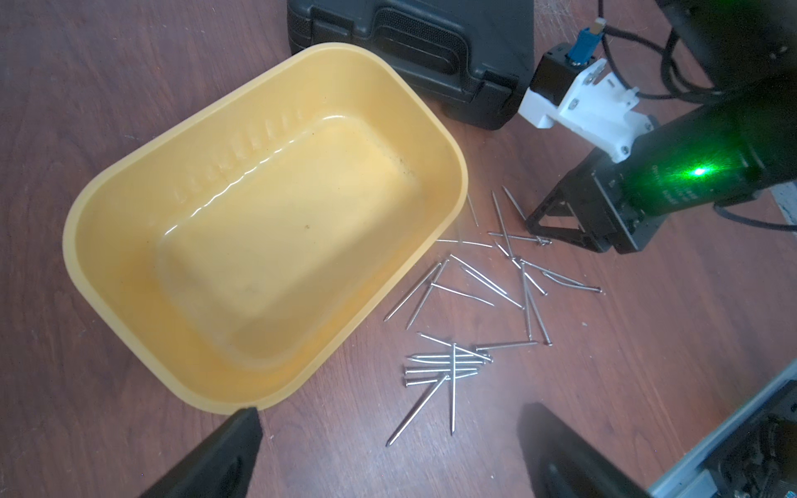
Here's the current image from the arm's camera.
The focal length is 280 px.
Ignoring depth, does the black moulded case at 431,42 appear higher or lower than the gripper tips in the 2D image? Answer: higher
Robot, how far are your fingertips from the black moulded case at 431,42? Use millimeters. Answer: 300 millimeters
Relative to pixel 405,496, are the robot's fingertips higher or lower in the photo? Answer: higher
